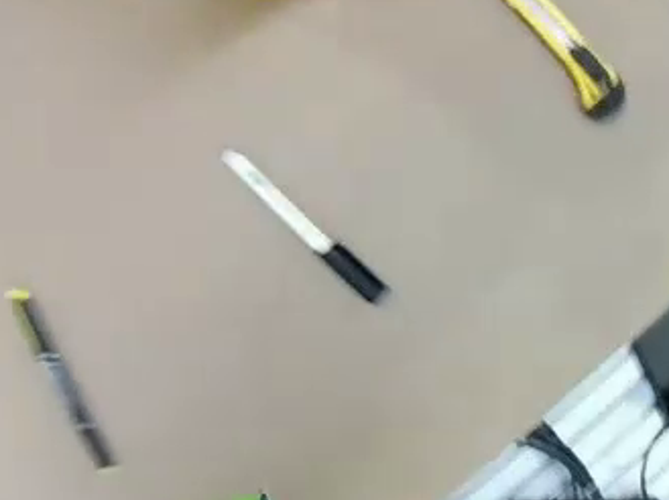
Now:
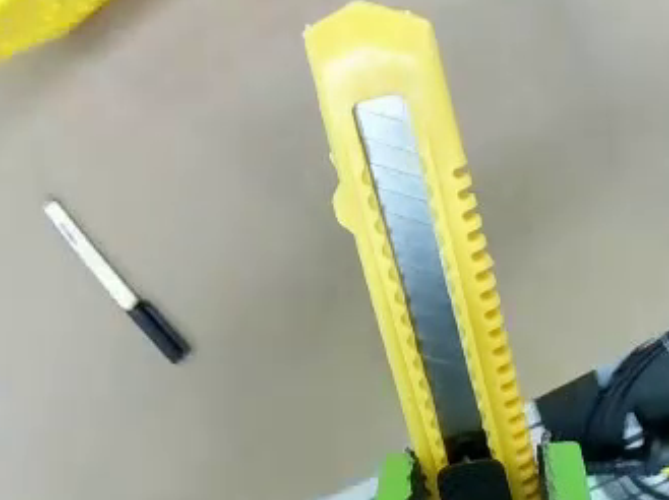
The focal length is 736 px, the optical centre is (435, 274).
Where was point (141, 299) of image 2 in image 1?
[334, 240]
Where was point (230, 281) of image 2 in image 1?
[426, 209]
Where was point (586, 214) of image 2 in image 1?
out of view
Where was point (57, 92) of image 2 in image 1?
[234, 43]
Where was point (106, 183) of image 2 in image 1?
[291, 127]
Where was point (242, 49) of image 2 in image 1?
out of view
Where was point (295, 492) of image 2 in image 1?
[500, 435]
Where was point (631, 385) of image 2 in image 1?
out of view
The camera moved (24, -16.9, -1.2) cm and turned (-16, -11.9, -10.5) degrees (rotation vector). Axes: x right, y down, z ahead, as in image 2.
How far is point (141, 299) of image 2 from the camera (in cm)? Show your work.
Match in image 1: (334, 240)
Lens distortion: too large to triangulate
Depth by eye ≈ 45.9 cm
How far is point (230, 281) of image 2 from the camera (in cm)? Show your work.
Match in image 1: (426, 209)
Lens distortion: small
Without the rotation = (426, 209) rotated by (16, 11.9, 10.5) degrees = (619, 2)
Shift in x = 619 - 230 = 389 px
Pixels from centre = 619 - 435 = 184 px
Depth = (focal length * move right - pixels from centre * move ahead) / shift = (736 * 24 - 184 * (-1.2)) / 389 = (17664 - (-220.8)) / 389 = 17884.8 / 389 = 46.0 cm
